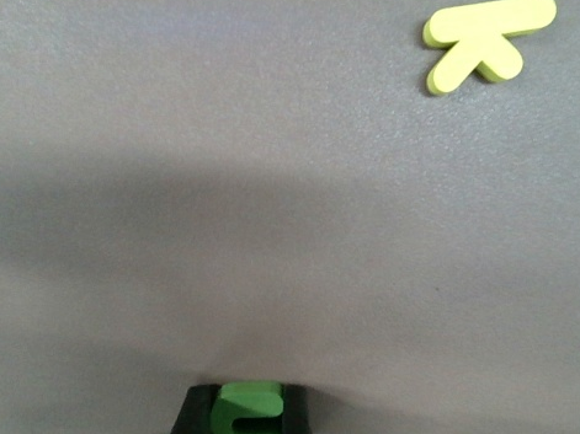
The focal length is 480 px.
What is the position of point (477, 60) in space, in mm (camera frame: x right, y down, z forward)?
(51, -42, 132)

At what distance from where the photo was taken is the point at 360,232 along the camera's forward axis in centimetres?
14.6

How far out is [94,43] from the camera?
139 mm

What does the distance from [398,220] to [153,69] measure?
85 mm

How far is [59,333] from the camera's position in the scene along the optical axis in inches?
5.91

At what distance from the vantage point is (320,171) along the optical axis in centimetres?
14.3

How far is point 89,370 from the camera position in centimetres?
15.2

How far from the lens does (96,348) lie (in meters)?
0.150

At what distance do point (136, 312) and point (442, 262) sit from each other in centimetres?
9.7

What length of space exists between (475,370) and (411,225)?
0.052 metres

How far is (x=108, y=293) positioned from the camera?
14.8 centimetres

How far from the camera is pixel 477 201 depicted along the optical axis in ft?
0.474

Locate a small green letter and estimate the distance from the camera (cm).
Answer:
(248, 419), 14.9 cm

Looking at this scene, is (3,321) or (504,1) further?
(3,321)

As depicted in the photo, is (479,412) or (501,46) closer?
(501,46)

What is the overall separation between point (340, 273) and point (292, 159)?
0.038 metres

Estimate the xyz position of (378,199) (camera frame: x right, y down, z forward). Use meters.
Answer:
(0.027, -0.005, 0.145)

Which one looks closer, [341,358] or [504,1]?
[504,1]
